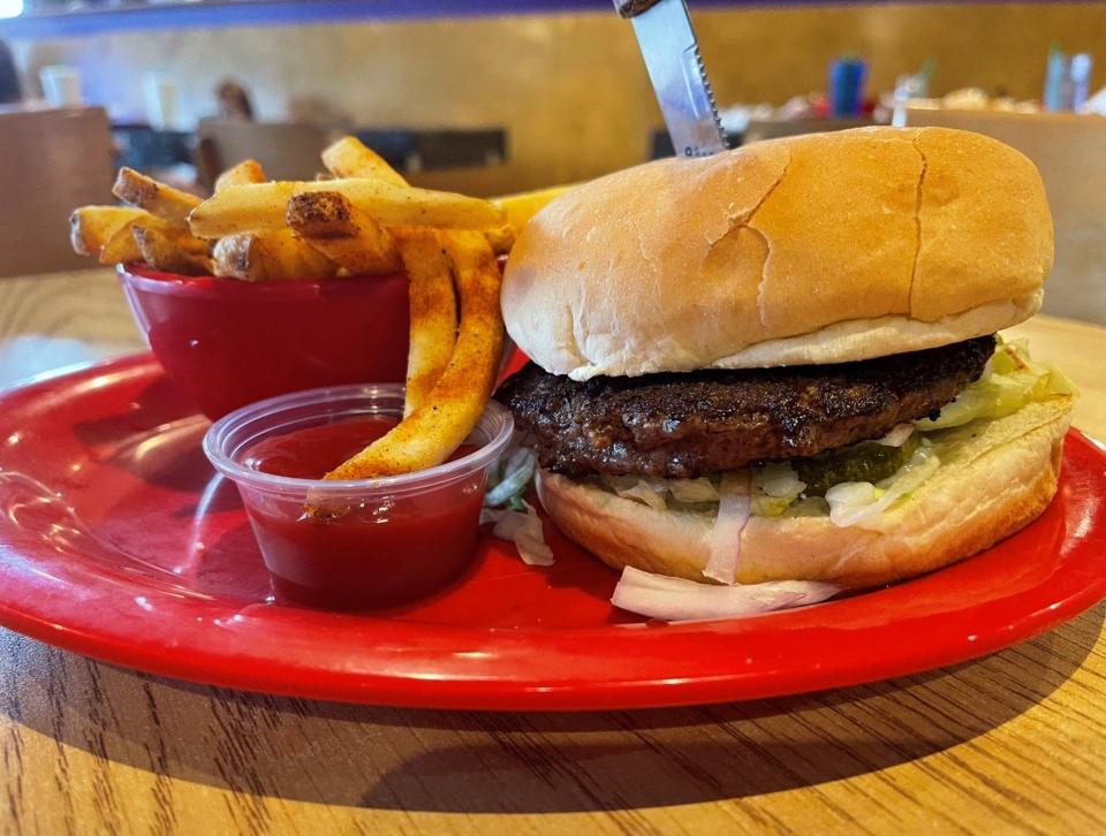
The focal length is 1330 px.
- What's the biggest dimension of the sesame-free white bun near column 782, row 257 (centimeters)? Tell me briefly.
- 11.4 cm.
- Find the distance between the hamburger near column 792, row 358 and the red ramekin near column 269, row 333. (Unit: centimeters) Tell me briefly.
- 13.5 cm
- In the real world, how wide is the plastic condiment cup near column 358, row 513 (centimeters)? Tell me briefly.
- Approximately 5.9 cm.
